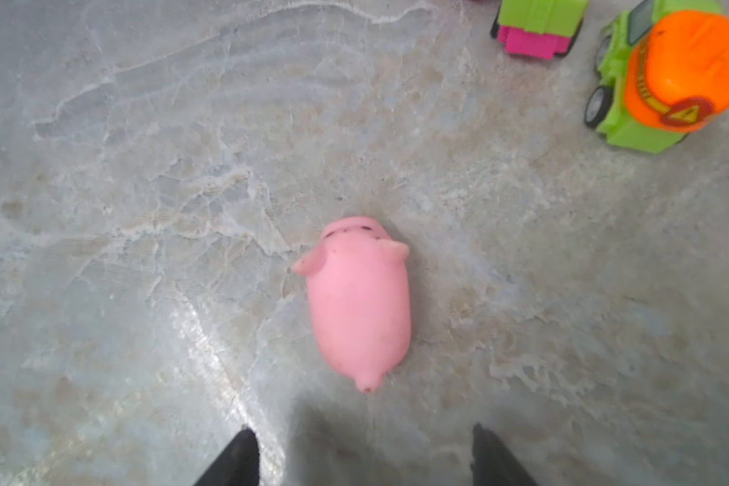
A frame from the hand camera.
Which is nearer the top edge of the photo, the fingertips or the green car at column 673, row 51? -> The green car at column 673, row 51
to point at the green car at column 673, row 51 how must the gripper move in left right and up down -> 3.4 in to the right; 3.4 in up
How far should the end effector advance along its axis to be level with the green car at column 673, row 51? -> 1.9 in
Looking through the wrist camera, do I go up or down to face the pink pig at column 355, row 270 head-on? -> Up
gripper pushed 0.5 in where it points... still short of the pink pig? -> Yes
